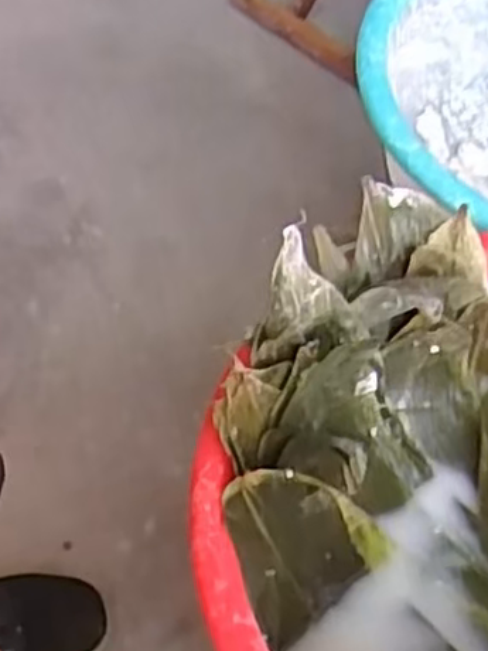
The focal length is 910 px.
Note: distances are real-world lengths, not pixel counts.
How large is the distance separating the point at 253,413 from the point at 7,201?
2.213 ft

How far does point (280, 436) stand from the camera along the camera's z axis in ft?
1.579

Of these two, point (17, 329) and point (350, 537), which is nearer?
point (350, 537)

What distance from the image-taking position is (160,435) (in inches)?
34.27

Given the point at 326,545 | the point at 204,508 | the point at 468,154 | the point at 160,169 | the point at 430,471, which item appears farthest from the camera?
the point at 160,169

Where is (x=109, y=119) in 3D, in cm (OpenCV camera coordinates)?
(-17.2, -26.1, 116.0)

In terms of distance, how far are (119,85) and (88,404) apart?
20.24 inches

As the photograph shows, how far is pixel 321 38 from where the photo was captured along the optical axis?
1246 millimetres

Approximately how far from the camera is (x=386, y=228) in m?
0.503

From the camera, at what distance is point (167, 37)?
4.156 feet

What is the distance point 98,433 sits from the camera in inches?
34.27

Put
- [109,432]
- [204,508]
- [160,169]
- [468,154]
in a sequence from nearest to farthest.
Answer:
1. [204,508]
2. [468,154]
3. [109,432]
4. [160,169]

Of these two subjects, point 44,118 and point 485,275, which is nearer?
point 485,275

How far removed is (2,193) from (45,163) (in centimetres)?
7.8

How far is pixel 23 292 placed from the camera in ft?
3.171

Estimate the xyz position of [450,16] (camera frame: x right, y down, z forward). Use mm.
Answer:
(162, -246, 769)

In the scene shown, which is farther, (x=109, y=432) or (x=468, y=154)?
(x=109, y=432)

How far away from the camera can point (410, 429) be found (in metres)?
0.559

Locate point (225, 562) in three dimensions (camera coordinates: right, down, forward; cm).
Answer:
(-0.9, 11.2, 42.9)

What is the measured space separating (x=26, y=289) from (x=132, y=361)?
5.95 inches

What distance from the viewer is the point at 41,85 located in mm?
1210

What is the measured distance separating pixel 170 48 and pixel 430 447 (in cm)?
84.4

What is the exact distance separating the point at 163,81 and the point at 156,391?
1.607ft
